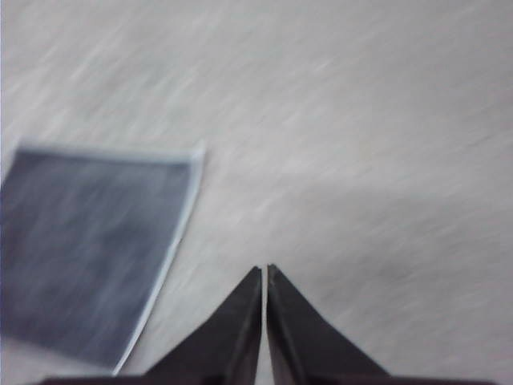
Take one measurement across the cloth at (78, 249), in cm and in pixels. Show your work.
True size: about 21.4 cm
Edges: (44, 349), (112, 153)
Apparent size = sqrt((112 - 44)^2 + (349 - 153)^2) = 207 px
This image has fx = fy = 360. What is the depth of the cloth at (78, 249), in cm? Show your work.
Distance = focal length * true size / apparent size = 360 * 21.4 / 207 = 37.2 cm
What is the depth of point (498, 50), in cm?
40.9
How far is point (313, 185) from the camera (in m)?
0.365
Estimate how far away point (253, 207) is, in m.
0.364
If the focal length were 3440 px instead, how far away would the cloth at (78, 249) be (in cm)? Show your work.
Distance = focal length * true size / apparent size = 3440 * 21.4 / 207 = 355.6 cm
